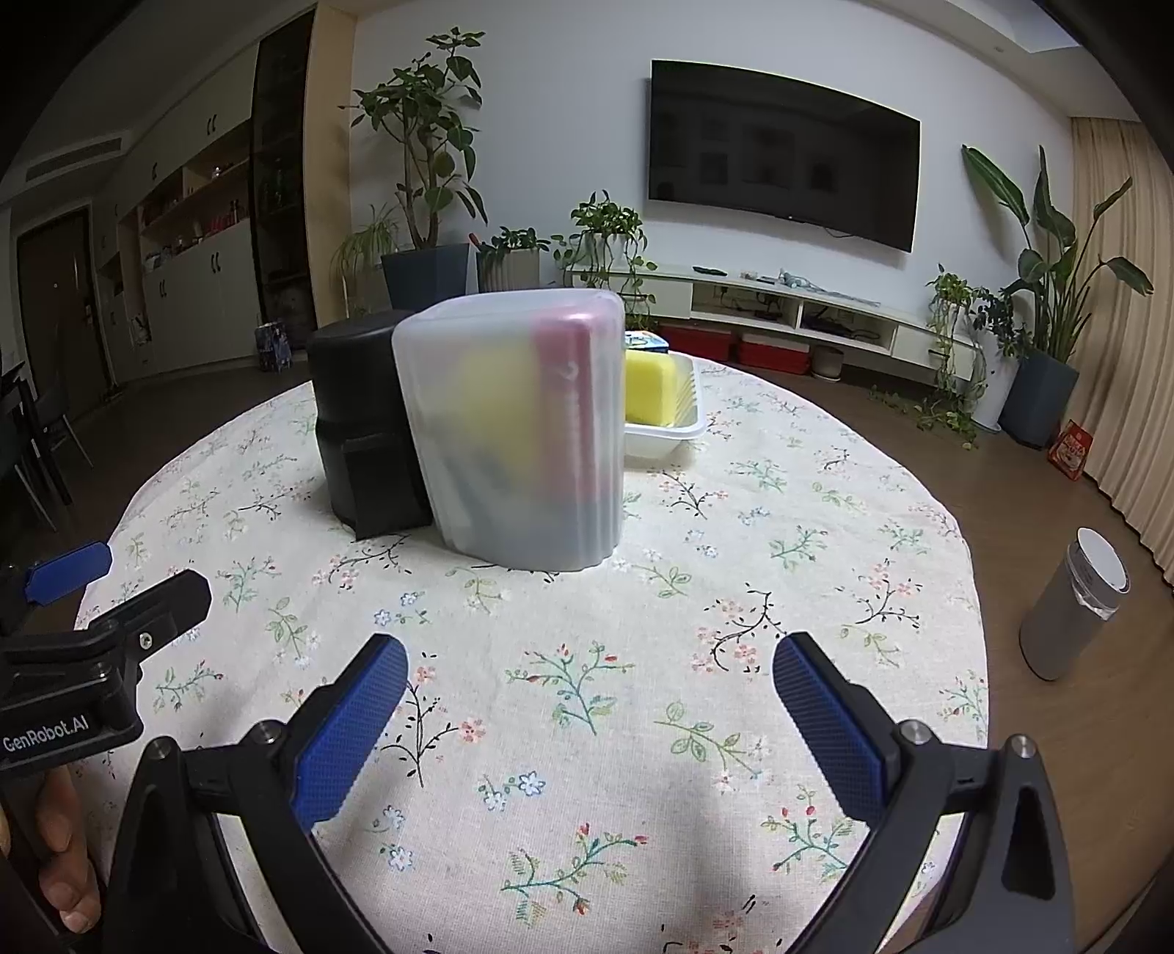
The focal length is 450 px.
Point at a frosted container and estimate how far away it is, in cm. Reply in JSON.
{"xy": [522, 432], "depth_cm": 18.7}
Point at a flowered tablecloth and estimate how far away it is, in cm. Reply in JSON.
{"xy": [588, 734], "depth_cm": 15.4}
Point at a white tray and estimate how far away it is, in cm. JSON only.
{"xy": [668, 432], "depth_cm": 28.4}
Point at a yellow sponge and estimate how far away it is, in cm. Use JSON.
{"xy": [650, 388], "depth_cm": 33.3}
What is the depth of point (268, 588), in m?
0.203
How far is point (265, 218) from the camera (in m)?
1.658
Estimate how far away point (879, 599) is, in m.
0.206
